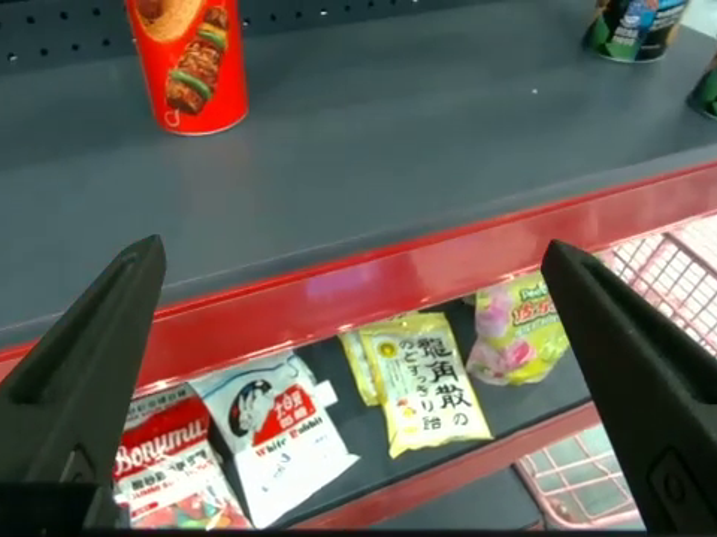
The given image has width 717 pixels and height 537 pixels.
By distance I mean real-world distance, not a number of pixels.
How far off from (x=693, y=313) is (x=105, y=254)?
63.2 centimetres

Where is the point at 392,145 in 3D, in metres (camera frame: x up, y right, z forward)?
(0.080, 0.021, 0.322)

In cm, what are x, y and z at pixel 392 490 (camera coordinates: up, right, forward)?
(-26.4, 3.9, 58.3)

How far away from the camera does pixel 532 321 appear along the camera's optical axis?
2.009ft

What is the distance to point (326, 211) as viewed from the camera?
0.272 meters

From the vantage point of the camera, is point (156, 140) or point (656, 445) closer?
point (656, 445)

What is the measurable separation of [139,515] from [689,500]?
0.557m

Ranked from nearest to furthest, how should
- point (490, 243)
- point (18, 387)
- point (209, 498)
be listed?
point (18, 387)
point (490, 243)
point (209, 498)

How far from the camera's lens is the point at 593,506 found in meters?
0.973

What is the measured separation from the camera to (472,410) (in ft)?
2.054

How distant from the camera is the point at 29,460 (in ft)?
0.214

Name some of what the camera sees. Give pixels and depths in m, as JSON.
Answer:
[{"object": "white packet", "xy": [277, 425], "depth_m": 0.568}, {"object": "pink-and-green packet", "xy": [517, 331], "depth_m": 0.614}, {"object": "red packet", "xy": [162, 466], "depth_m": 0.526}, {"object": "yellow-and-white packet", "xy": [424, 390], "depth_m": 0.630}, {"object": "shelf", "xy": [336, 284], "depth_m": 0.251}]

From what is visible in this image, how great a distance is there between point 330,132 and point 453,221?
11.5 cm

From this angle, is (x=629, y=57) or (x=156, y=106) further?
(x=629, y=57)

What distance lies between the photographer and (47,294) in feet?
0.728

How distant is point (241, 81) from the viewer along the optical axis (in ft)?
1.065

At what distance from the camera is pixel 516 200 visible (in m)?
0.285

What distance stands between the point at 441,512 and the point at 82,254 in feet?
2.870
